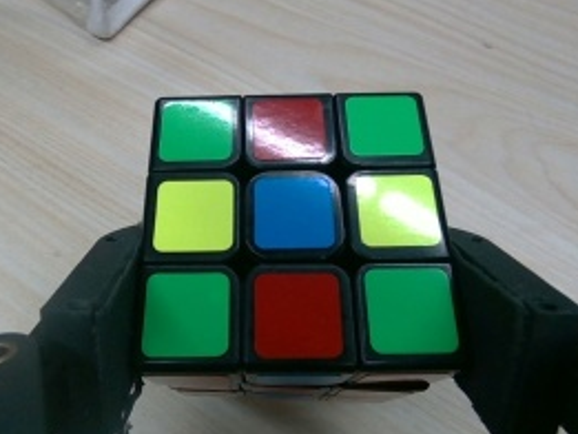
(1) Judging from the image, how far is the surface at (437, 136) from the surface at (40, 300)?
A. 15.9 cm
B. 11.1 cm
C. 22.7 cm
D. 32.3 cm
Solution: A. 15.9 cm
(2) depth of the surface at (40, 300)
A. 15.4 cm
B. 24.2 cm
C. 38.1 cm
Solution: A. 15.4 cm
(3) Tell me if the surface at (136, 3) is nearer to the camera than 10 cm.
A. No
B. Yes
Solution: A. No
